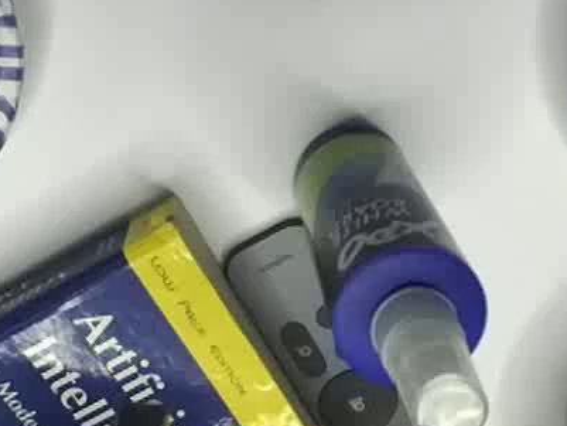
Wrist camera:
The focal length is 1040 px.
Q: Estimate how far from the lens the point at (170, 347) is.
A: The depth is 43.2 centimetres.
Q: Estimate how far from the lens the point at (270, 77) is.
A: The depth is 44.0 centimetres.
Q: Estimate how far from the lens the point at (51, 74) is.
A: The depth is 43.2 centimetres.
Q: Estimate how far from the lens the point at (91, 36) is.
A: The depth is 42.7 centimetres.
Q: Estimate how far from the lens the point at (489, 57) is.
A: The depth is 44.6 centimetres.
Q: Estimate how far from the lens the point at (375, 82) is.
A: The depth is 44.6 centimetres.
